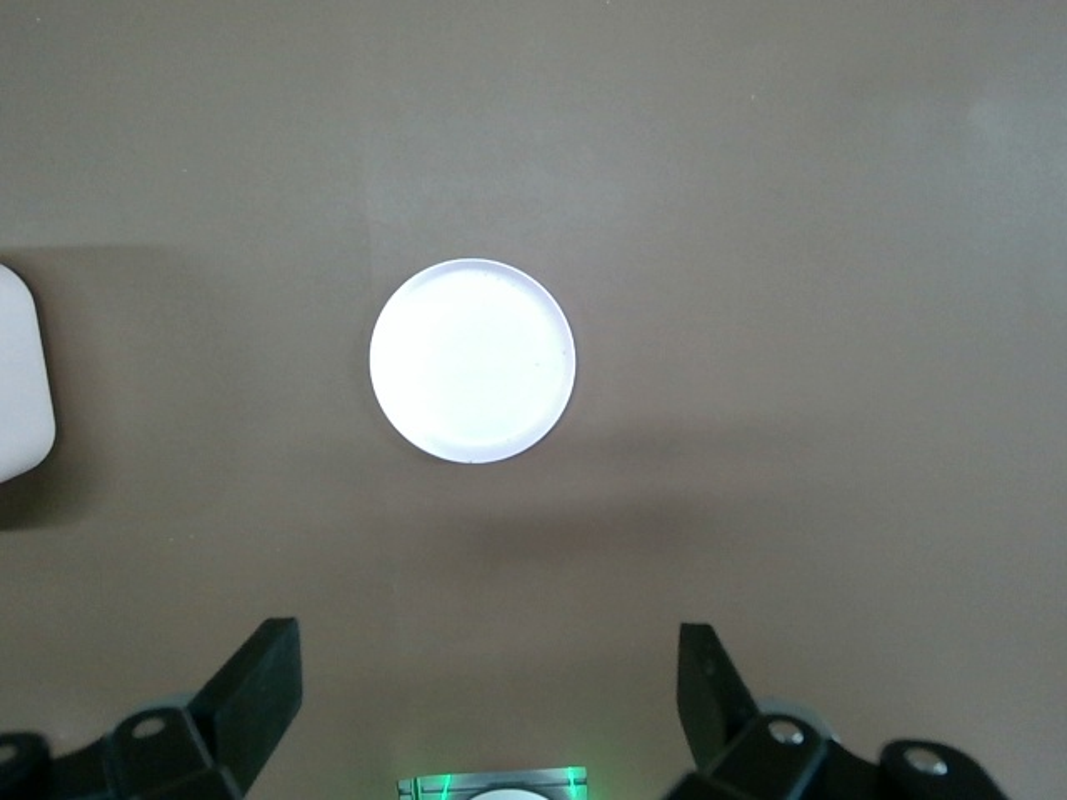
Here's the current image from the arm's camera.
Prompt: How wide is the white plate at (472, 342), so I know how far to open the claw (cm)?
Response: 18.5 centimetres

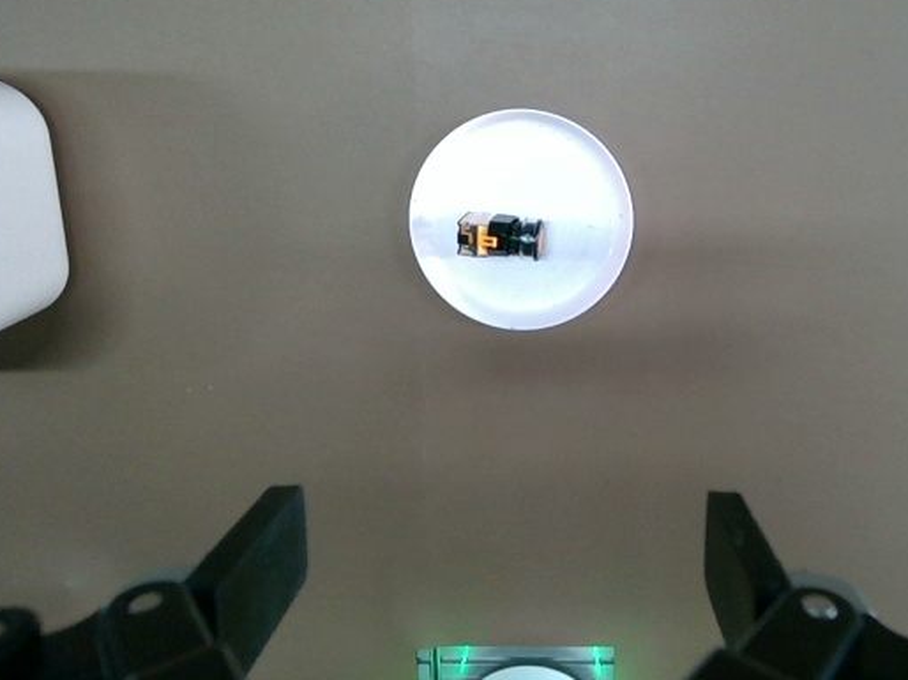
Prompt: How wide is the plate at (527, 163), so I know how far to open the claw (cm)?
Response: 18.6 centimetres

